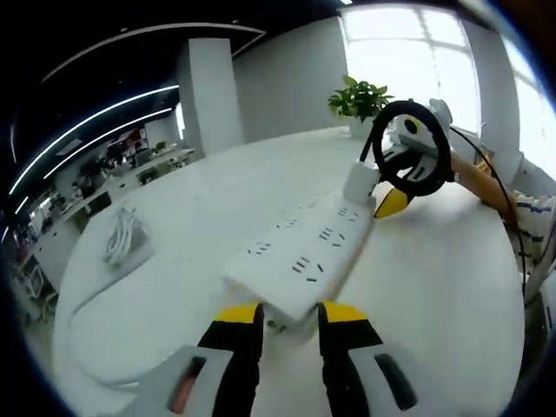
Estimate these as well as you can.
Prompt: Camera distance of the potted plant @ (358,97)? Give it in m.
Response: 0.741 metres

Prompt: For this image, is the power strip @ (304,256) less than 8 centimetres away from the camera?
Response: nope

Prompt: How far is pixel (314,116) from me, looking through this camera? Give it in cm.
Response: 231.5 centimetres

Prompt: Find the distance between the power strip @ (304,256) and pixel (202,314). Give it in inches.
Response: 4.2 inches

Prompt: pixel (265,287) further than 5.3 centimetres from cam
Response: yep

